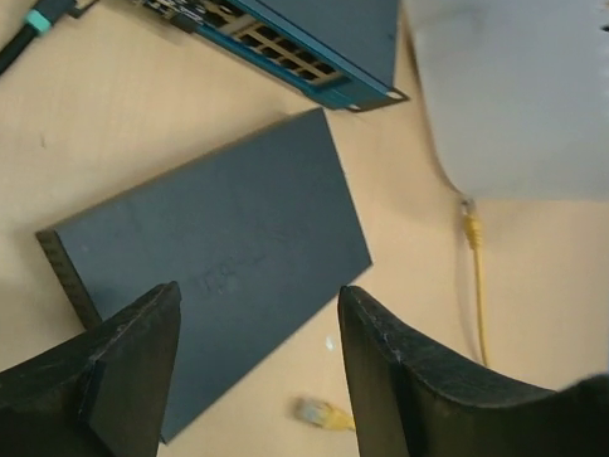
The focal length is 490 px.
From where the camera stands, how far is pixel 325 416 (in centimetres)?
28.8

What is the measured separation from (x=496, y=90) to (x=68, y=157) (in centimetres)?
27.0

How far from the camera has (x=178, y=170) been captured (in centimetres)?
20.8

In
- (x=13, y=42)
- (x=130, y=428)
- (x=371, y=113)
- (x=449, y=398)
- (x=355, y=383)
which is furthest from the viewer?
(x=371, y=113)

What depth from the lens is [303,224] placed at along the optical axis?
0.843ft

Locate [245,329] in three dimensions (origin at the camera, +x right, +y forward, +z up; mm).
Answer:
(-27, 227, -47)

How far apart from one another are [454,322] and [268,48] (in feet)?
0.900

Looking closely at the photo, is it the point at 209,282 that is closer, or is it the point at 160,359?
the point at 160,359

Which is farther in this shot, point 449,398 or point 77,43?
point 77,43

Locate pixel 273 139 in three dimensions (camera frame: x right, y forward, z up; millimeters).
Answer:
(-15, 244, 44)

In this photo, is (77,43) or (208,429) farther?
(208,429)

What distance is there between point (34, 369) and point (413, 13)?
35.5 centimetres

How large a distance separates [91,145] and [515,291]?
435 millimetres

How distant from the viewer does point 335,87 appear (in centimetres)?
28.1

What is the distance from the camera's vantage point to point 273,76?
0.279 meters

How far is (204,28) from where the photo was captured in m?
0.238

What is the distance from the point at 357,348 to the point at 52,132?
151mm

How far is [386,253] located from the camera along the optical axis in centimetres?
34.9

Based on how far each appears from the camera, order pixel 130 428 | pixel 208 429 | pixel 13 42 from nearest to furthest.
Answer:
pixel 130 428
pixel 13 42
pixel 208 429

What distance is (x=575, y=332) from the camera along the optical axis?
2.065ft

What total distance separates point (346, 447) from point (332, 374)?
0.051 meters

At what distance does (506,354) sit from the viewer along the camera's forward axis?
48.3cm

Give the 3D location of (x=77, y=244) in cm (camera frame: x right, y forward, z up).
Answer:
(-8.2, 17.3, -0.6)
